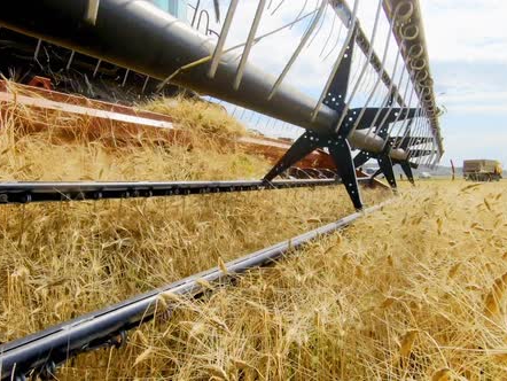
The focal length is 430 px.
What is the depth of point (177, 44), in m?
1.778
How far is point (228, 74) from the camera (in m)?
1.876
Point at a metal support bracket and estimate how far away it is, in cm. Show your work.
Location: (333, 139)
Edges: (353, 33), (356, 208)
Size in pixels = √((356 − 353)² + (208 − 33)²) = 175 px
Actual size ≈ 98.0 cm
Distance from the camera = focal length × actual size / size in pixels = 430 × 98.0 / 175 = 240.8 cm
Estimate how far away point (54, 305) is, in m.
1.823
